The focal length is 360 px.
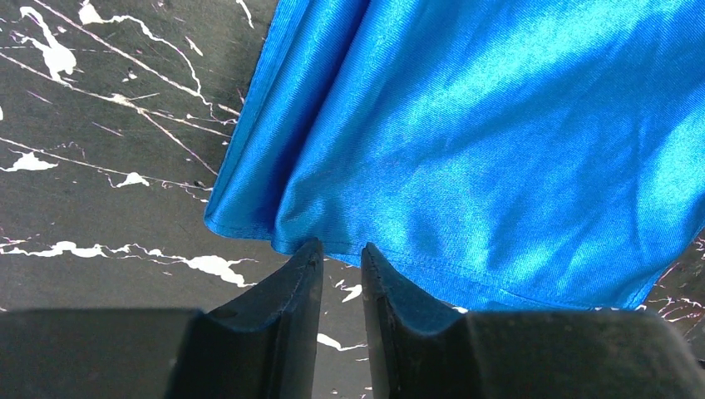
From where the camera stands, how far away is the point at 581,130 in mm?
165

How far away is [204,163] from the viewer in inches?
5.62

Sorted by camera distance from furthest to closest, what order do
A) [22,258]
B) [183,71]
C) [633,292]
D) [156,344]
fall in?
[633,292]
[22,258]
[183,71]
[156,344]

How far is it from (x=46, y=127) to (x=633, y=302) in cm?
32.4

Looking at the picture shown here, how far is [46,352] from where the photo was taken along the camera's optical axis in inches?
1.21

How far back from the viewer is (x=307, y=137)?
0.440 feet

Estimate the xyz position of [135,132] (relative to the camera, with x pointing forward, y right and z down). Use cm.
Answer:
(13.2, -7.8, -2.6)

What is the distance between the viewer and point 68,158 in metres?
0.132

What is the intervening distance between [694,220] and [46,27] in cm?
31.1

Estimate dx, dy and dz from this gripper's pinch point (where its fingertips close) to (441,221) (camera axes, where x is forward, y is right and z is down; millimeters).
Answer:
(25, 49, -9)

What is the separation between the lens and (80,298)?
161mm

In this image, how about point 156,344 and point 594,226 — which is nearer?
point 156,344

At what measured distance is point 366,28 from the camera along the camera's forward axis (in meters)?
0.118

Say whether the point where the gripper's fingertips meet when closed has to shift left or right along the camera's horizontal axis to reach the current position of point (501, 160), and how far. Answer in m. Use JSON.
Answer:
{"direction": "right", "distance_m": 0.074}

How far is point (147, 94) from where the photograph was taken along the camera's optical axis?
0.127 m

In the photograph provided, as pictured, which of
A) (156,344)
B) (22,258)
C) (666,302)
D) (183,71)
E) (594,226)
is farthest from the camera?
(666,302)

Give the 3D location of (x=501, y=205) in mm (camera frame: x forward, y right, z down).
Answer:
(178, 77, 1)

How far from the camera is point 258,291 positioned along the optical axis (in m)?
0.090

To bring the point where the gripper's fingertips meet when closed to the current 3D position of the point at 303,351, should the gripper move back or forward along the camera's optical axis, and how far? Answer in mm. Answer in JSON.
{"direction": "back", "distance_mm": 55}

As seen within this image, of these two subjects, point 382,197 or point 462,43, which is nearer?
point 462,43

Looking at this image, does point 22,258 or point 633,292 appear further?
point 633,292

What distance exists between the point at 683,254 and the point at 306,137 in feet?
0.836

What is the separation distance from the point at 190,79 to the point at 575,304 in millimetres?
239

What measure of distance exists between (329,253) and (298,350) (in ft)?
0.265

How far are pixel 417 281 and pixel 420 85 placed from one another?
0.102m

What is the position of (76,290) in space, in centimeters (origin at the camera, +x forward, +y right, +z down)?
(15.9, -12.0, 3.9)

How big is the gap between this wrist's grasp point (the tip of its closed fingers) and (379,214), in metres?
0.025
